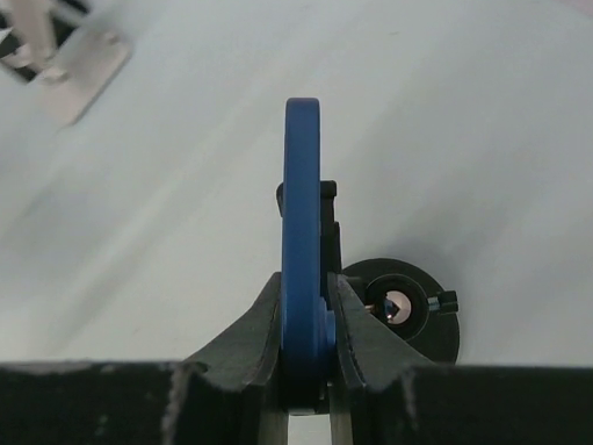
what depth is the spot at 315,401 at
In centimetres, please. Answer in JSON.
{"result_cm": 9.3}
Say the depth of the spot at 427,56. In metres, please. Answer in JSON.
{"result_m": 0.411}
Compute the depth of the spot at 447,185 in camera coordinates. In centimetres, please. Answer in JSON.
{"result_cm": 37.3}
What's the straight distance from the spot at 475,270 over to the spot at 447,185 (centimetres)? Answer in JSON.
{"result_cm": 7.4}
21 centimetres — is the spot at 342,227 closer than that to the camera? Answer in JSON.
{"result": false}
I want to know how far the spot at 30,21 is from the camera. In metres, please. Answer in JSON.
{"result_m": 0.427}
